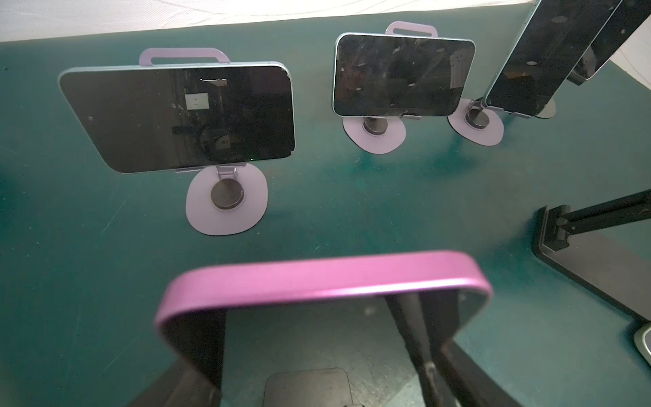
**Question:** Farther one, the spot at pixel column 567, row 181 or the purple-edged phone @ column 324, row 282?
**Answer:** spot at pixel column 567, row 181

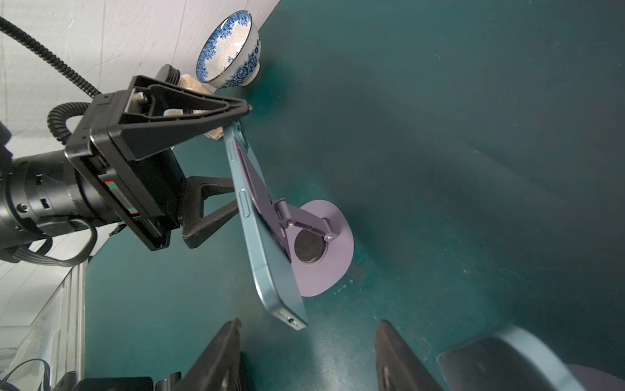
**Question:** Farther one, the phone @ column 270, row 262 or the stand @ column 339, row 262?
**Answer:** stand

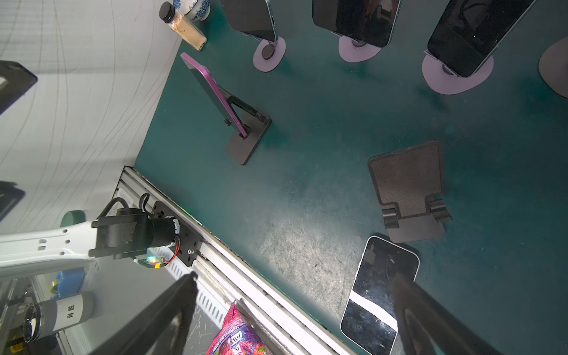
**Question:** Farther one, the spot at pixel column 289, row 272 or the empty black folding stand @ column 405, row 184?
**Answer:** spot at pixel column 289, row 272

